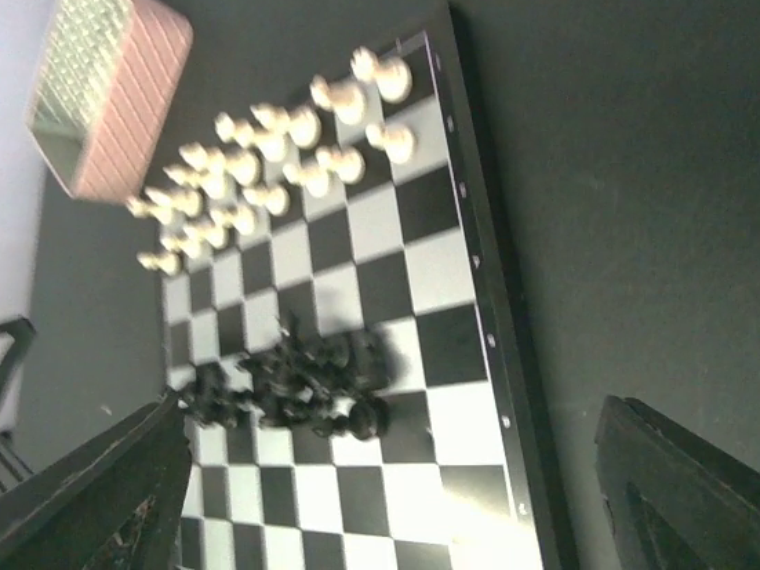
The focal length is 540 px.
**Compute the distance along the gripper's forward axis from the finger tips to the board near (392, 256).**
6.2 inches

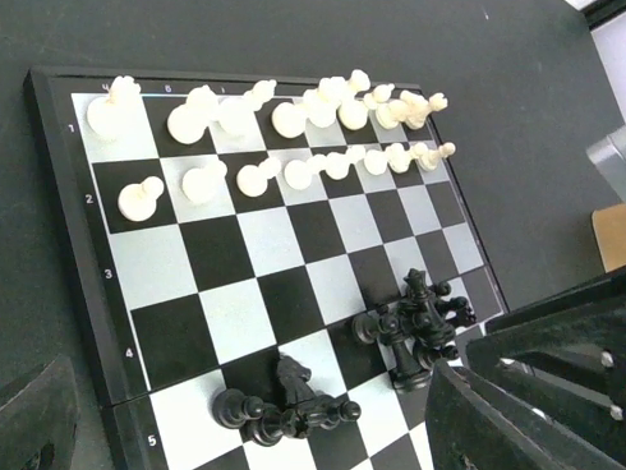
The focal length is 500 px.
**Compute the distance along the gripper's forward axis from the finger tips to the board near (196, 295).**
4.2 inches

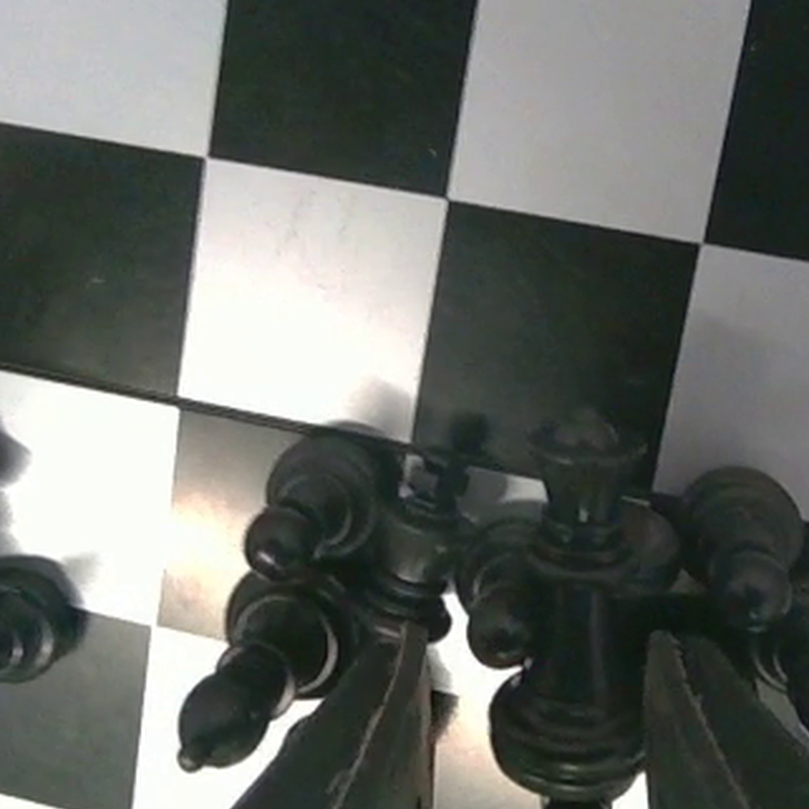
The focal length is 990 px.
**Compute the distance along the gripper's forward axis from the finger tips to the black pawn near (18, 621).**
1.1 inches

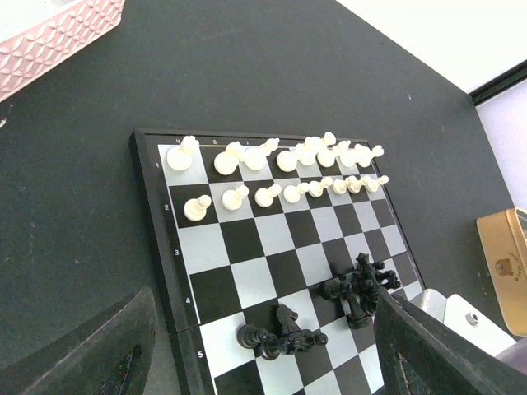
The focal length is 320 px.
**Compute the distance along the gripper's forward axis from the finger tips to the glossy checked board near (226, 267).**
4.4 inches

